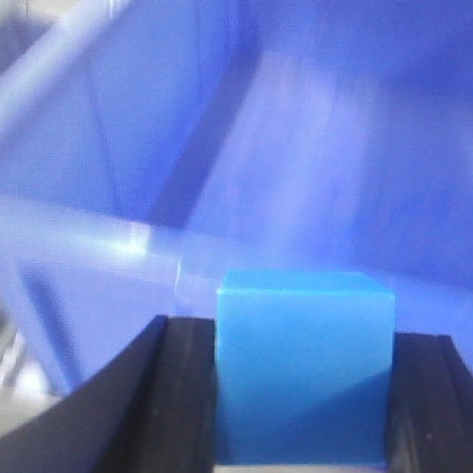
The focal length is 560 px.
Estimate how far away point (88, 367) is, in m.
0.305
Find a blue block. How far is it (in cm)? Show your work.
Pixel: (301, 338)
Endpoints: (305, 272), (305, 463)
Size in pixels = 463 - 272 = 191 px
Physical size ≈ 3.7 cm
Distance = focal length × physical size / size in pixels = 560 × 3.7 / 191 = 10.8 cm
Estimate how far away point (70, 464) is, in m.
0.065
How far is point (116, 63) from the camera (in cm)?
35.2
